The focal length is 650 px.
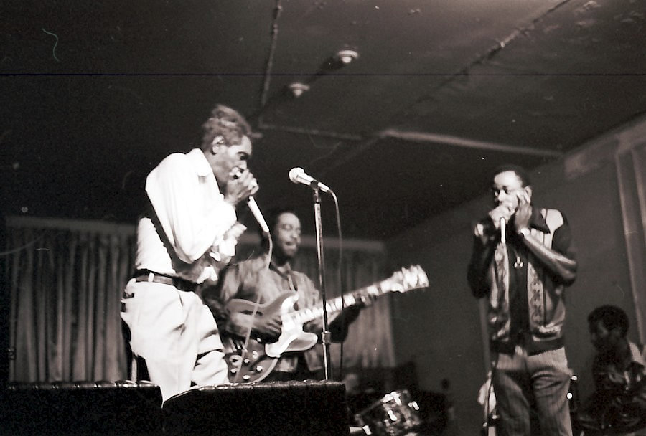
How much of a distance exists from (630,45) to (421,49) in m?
0.85

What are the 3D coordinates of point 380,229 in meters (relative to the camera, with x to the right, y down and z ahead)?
(0.22, 0.04, 2.49)

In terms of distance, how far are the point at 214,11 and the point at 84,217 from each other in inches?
32.6

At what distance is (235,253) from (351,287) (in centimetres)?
44

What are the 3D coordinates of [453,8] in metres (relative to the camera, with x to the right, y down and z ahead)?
(0.46, -0.74, 2.29)

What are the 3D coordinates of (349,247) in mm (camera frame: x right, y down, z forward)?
(100, 107, 2396)

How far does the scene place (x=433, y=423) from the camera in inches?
92.7

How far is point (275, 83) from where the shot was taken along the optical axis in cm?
238

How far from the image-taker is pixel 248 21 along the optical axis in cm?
223

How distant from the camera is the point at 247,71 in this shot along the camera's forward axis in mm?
2352

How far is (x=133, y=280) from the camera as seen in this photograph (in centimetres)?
211

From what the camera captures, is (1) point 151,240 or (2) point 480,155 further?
(2) point 480,155

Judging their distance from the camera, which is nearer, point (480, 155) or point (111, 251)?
point (111, 251)

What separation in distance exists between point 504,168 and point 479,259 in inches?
15.3

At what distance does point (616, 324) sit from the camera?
2.54 metres

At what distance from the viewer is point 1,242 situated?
2172 millimetres

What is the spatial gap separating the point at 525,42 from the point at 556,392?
4.31ft

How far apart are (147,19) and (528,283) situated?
1672 millimetres

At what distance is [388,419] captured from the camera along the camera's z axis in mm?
2189

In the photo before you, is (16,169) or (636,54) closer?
(16,169)

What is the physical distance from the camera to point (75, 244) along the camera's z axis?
219 cm
